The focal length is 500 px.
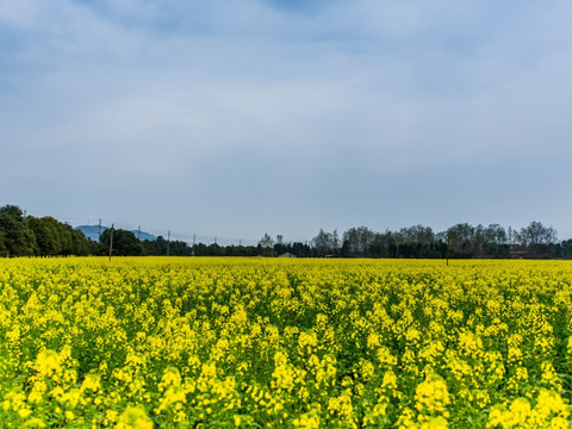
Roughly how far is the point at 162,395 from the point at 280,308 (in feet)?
33.4

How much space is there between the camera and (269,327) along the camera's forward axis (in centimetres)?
1089

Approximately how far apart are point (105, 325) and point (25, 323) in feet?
7.29

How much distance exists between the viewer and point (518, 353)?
8.86 meters

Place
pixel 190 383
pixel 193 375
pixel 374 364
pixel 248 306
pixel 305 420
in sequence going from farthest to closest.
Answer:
1. pixel 248 306
2. pixel 374 364
3. pixel 193 375
4. pixel 190 383
5. pixel 305 420

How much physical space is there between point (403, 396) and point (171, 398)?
11.3 ft

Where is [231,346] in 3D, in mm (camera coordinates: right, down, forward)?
(-1064, 2586, 9762)

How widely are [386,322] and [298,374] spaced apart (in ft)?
19.8

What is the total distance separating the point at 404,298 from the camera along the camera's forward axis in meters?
18.9

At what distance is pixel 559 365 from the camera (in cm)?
1121

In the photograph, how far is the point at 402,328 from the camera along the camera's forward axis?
1283 centimetres

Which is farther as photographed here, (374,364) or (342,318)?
(342,318)

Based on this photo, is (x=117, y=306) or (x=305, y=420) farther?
(x=117, y=306)

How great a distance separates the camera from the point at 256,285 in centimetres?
2461

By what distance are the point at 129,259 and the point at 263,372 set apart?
49.7 m

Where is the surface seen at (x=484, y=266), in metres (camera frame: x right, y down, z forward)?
(17.76, 4.66, 44.82)

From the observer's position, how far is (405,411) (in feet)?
18.5

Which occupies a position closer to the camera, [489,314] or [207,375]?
[207,375]

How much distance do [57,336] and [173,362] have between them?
12.5ft

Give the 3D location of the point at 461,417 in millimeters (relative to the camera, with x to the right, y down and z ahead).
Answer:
(2156, 2495, 6136)

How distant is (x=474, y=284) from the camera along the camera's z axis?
26.9 metres

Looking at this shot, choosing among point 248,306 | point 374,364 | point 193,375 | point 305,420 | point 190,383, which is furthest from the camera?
point 248,306

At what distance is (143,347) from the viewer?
31.0 ft
